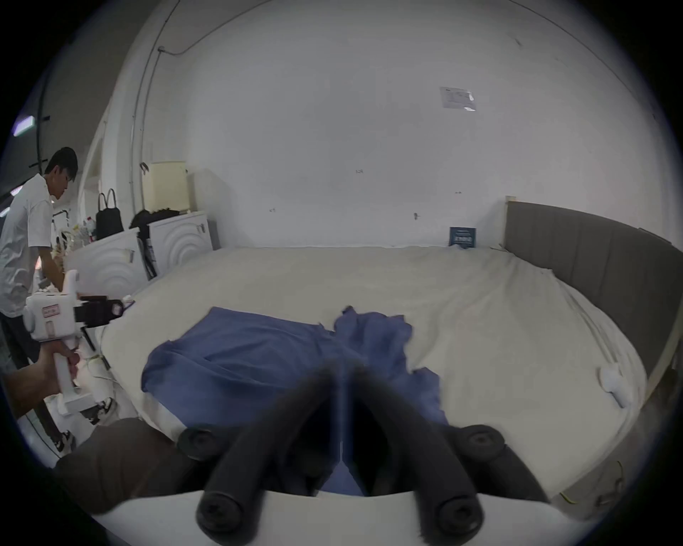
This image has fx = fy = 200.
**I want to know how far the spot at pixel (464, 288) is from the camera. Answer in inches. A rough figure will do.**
about 22 in

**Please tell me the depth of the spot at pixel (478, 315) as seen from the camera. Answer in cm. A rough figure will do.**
about 43 cm

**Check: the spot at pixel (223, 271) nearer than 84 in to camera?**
yes

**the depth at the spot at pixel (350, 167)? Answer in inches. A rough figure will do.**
about 45 in

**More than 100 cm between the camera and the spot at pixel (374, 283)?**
no

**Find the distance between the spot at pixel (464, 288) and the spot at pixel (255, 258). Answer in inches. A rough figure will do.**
about 40 in

